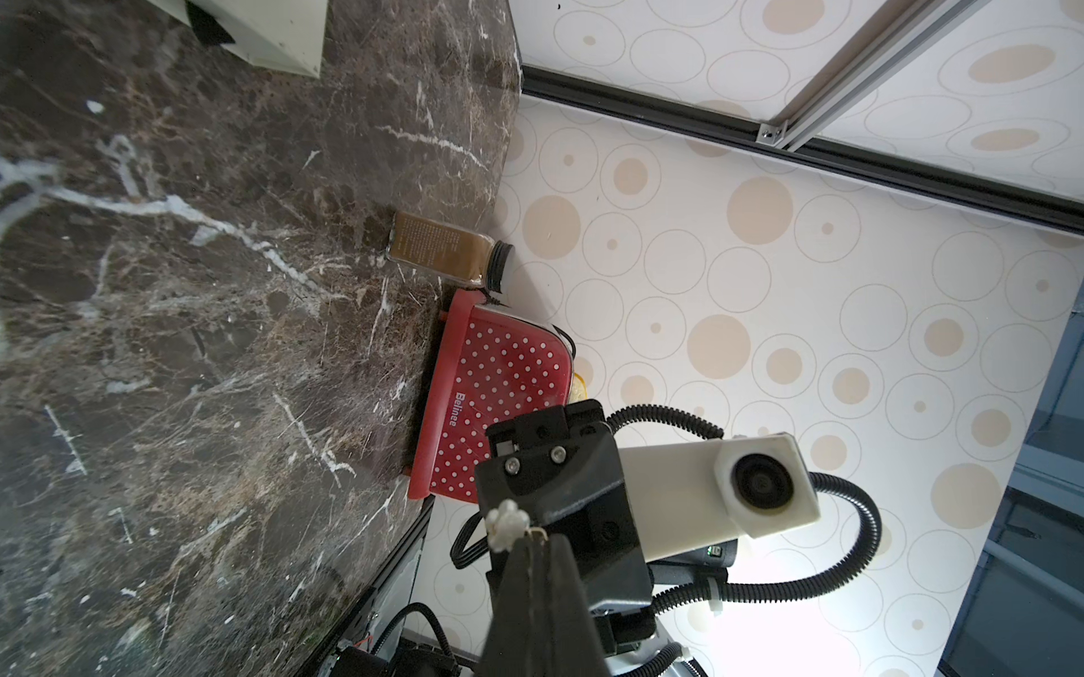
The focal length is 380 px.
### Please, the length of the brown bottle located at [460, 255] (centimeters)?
about 10.2 cm

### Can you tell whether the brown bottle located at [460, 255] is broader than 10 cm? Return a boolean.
false

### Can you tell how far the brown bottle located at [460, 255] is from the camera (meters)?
about 0.321 m

